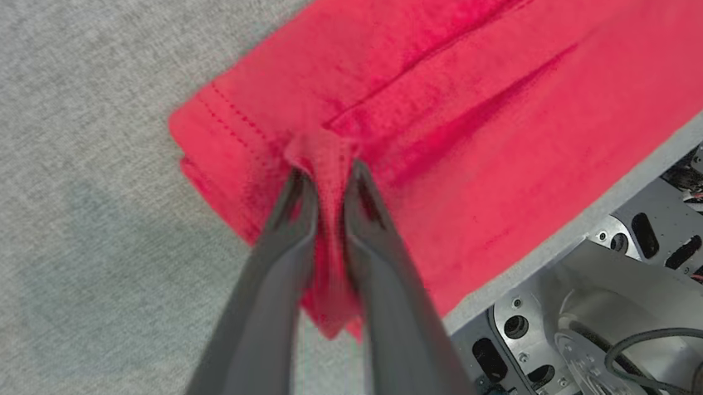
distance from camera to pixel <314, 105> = 4.9 in
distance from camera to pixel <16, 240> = 4.4 in
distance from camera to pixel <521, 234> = 6.7 in
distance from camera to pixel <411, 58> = 5.1 in
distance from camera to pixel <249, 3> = 4.4 in
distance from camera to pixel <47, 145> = 4.2 in
